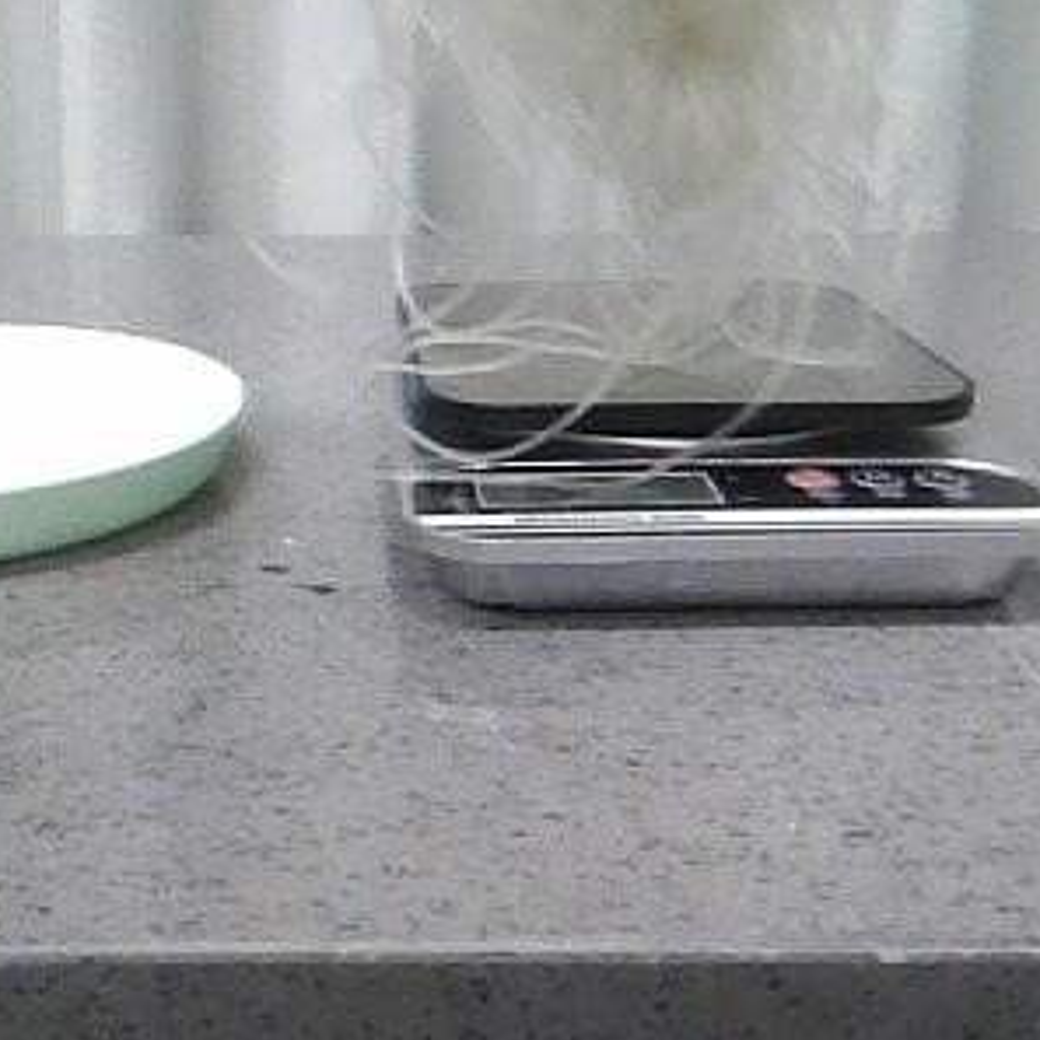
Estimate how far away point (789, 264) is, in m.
0.920
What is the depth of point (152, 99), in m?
0.834
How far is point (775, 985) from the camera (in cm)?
25.9
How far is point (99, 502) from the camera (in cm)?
40.7
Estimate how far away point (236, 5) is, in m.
0.884
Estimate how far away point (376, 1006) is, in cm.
26.0
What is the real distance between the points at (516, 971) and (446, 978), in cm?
1.1
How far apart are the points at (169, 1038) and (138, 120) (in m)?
0.663
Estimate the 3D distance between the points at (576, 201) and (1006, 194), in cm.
23.0
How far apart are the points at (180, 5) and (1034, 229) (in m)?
0.459
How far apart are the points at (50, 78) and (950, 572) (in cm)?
64.9
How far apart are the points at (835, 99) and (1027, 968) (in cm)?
73.2
